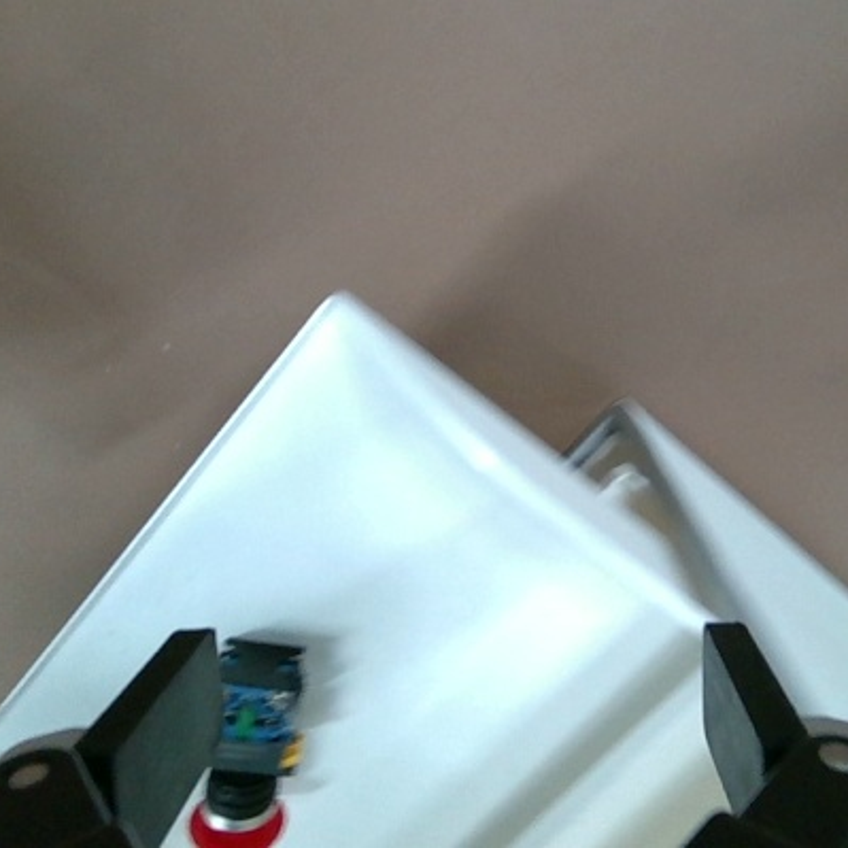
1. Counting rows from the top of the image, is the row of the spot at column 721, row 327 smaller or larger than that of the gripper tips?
smaller
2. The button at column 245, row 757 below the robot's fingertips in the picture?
yes
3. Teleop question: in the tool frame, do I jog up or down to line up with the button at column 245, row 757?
down
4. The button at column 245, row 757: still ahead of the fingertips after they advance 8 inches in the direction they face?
no
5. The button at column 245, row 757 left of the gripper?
yes
